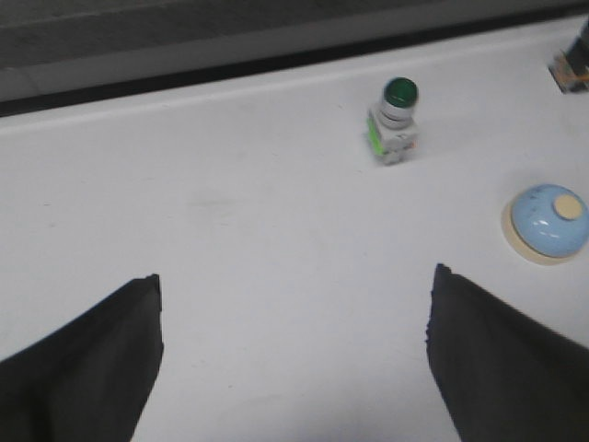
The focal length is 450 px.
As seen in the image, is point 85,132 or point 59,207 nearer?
point 59,207

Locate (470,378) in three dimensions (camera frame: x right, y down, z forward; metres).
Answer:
(0.035, 0.035, 0.090)

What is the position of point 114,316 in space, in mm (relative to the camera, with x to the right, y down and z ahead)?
(-35, 23, 89)

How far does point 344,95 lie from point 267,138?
0.288 feet

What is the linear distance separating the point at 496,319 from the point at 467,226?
305mm

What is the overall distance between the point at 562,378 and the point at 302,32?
38.0cm

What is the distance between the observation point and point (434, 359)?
0.341 feet

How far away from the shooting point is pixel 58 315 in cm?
32.9

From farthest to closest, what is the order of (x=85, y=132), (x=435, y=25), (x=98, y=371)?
(x=435, y=25), (x=85, y=132), (x=98, y=371)

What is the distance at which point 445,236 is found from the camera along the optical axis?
1.209ft

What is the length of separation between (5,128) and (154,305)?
38.0 centimetres

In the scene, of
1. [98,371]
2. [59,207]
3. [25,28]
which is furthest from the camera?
[59,207]

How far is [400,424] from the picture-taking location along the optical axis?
0.305m

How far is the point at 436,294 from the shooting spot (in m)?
0.107

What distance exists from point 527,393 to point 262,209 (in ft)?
1.011

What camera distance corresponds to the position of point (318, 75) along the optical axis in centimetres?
43.7

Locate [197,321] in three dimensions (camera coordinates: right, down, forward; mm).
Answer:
(-72, 89, 332)

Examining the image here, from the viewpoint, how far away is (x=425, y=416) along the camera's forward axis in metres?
0.308

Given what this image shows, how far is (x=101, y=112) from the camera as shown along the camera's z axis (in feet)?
1.346

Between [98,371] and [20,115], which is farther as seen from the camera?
[20,115]

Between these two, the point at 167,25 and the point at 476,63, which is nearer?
the point at 167,25

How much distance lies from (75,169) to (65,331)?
338mm

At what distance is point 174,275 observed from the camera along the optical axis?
0.347m
